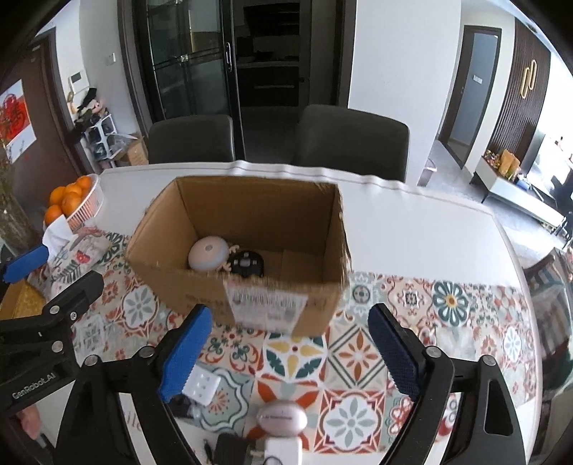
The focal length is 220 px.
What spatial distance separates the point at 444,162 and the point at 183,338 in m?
3.093

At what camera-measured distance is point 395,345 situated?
0.252ft

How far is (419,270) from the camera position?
358mm

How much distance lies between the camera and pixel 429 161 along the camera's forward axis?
1.524 m

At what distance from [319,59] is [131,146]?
1.536 metres

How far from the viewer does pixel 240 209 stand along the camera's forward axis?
1.018 feet

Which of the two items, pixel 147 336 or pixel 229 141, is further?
pixel 229 141

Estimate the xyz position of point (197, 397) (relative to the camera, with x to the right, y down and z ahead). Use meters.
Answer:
(-0.121, 0.199, 0.221)

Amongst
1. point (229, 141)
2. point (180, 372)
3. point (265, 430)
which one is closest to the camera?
point (180, 372)

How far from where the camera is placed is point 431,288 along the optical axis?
334 millimetres

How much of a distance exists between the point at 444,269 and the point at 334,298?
322 mm

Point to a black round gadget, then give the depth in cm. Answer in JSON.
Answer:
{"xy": [247, 264], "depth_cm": 33.0}

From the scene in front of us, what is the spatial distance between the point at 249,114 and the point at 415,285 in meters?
3.186

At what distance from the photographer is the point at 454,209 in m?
0.468

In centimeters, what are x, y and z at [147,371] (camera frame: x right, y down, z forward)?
(-5.1, 4.5, 5.7)

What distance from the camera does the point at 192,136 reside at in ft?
1.938

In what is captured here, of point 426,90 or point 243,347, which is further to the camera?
point 426,90

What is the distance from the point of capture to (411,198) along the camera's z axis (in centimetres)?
48.6
